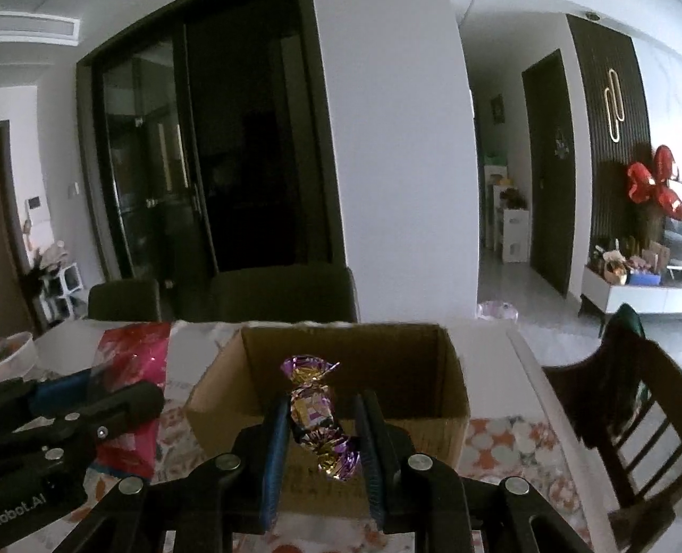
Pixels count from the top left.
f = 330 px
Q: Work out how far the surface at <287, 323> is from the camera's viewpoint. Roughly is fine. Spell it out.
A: Seventy-four centimetres
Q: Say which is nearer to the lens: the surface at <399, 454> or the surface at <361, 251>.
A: The surface at <399, 454>
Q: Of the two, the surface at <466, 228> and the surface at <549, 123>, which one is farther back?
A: The surface at <549, 123>
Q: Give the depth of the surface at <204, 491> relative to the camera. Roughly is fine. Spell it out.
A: Six centimetres
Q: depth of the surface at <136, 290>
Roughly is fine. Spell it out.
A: Eighty-three centimetres
